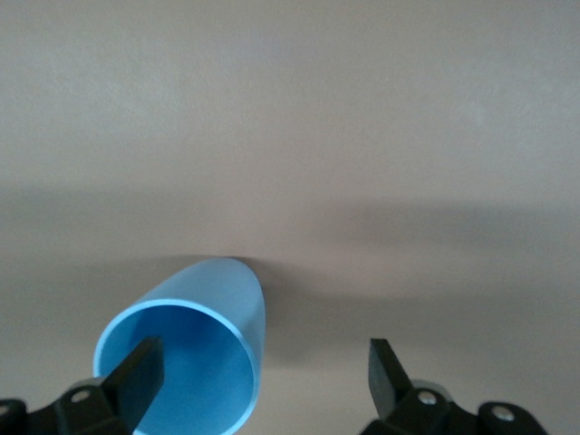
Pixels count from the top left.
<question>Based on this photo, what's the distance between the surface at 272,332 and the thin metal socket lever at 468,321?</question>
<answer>not in this picture</answer>
<question>Point to the cup, then give the depth in cm.</question>
<answer>195,348, 23.4 centimetres</answer>
